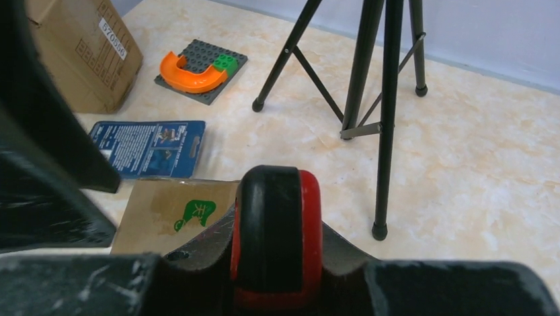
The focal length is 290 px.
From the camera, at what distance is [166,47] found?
1.967ft

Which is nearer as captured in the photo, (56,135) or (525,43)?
(56,135)

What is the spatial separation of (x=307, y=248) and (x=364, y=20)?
0.27 metres

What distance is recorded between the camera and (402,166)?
42.1 cm

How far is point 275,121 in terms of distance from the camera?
48.0 cm

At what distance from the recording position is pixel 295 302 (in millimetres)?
72

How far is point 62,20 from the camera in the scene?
0.38 metres

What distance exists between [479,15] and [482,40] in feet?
0.15

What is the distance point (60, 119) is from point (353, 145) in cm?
37.4

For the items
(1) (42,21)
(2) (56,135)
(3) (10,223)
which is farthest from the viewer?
(1) (42,21)

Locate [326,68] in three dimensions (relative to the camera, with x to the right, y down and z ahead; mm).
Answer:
(85, -164, 532)

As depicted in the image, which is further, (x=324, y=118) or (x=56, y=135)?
(x=324, y=118)

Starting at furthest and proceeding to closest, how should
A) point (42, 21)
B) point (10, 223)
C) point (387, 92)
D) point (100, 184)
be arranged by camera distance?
point (42, 21), point (387, 92), point (100, 184), point (10, 223)

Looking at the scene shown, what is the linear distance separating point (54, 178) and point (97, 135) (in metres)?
0.40

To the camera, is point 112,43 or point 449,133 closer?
point 449,133

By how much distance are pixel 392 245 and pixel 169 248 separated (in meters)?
0.28

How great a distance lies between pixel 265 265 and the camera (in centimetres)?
7.2

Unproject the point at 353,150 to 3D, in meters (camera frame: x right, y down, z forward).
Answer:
(0.112, -0.011, 0.440)

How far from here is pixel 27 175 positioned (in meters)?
0.11

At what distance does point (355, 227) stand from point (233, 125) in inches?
9.85

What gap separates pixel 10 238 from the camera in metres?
0.12

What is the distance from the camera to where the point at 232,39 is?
0.59 meters

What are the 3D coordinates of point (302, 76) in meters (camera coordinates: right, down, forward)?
(0.040, -0.149, 0.527)
